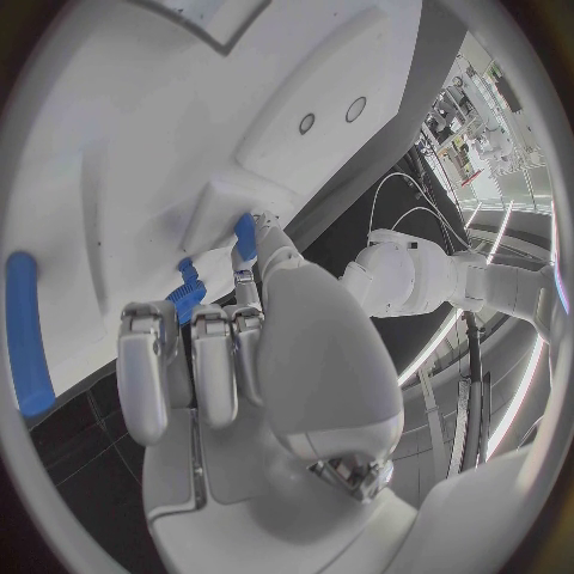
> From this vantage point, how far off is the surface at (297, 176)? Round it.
Looking through the camera, the surface at (297, 176) is about 13 cm away.
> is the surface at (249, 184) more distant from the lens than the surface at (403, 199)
no
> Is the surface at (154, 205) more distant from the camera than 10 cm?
no
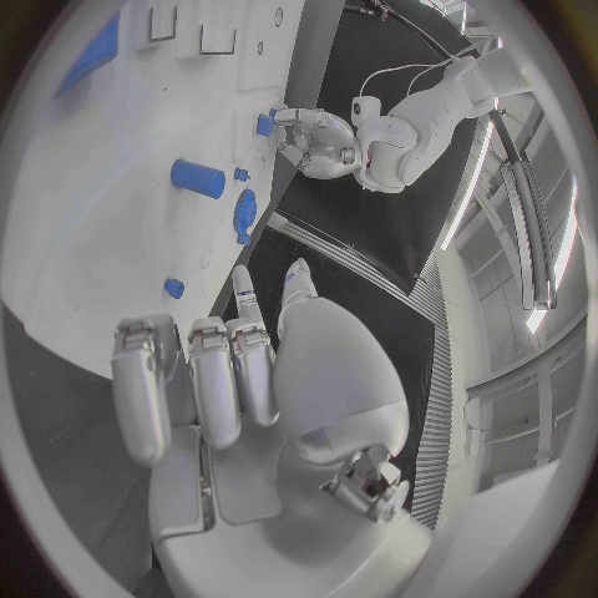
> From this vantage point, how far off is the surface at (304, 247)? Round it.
Looking through the camera, the surface at (304, 247) is about 118 cm away.
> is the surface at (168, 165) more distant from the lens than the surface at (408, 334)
no
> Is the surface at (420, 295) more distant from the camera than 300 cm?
no
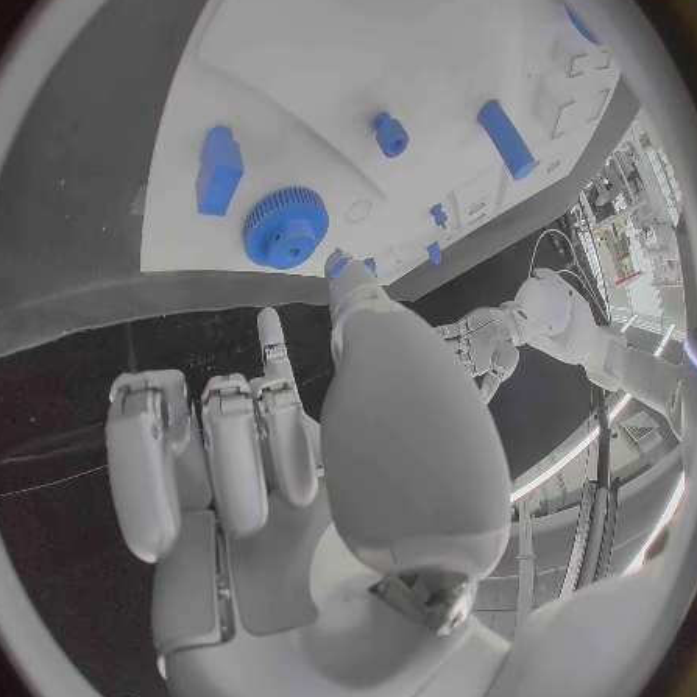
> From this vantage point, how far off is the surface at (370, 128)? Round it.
Looking through the camera, the surface at (370, 128) is about 8 cm away.
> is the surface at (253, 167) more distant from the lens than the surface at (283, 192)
no
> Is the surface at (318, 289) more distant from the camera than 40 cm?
no
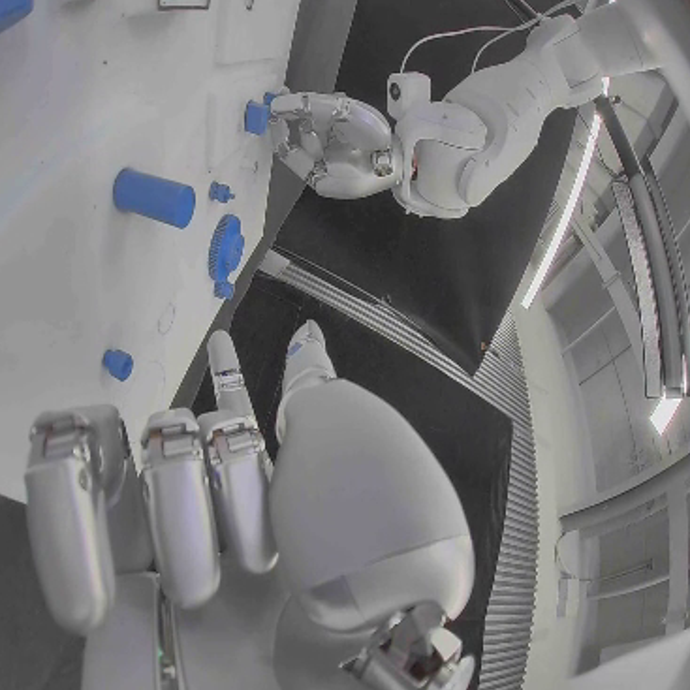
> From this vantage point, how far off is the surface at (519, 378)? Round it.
Looking through the camera, the surface at (519, 378) is about 170 cm away.
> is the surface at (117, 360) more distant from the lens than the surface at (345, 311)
no
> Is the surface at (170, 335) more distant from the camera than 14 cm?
yes
